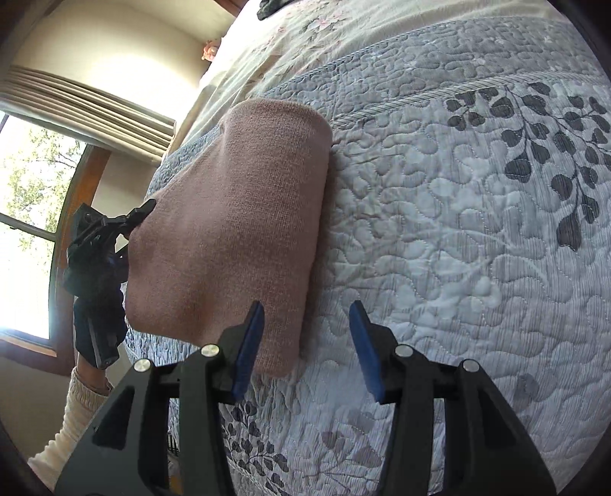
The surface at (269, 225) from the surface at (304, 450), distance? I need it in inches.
~8.3 inches
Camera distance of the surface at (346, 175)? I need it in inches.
~9.0 inches
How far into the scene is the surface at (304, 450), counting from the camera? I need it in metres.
~0.160 metres
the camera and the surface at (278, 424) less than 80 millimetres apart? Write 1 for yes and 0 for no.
0
